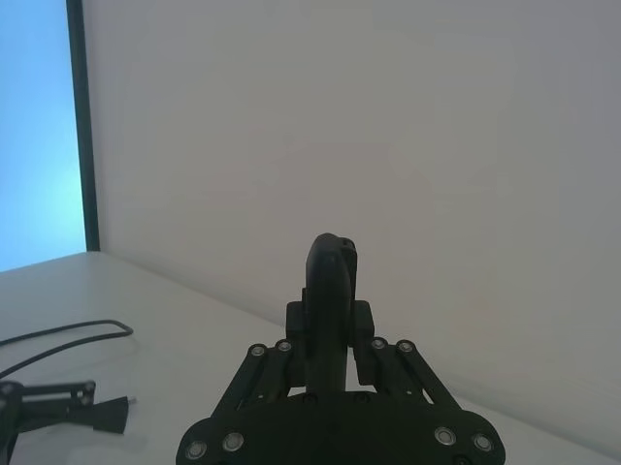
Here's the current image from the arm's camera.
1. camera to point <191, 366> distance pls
16.0 inches
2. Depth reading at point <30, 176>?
36.8 inches
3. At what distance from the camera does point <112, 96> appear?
24.8 inches
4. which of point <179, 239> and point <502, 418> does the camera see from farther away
point <179, 239>
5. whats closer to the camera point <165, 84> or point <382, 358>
point <382, 358>
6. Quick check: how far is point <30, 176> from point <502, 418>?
43.2 inches
